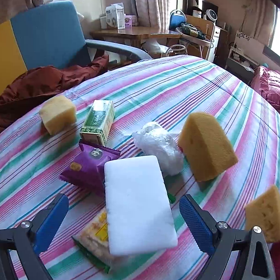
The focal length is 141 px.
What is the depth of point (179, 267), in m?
0.108
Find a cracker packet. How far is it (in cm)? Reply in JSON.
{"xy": [94, 241], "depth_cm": 11.7}
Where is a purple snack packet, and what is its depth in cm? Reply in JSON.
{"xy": [88, 168], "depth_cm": 15.1}
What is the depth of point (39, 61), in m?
0.523
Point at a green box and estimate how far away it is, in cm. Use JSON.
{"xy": [98, 122], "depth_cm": 18.7}
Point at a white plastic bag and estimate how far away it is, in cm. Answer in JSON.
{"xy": [158, 145], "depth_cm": 15.8}
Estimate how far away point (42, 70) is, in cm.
31.8
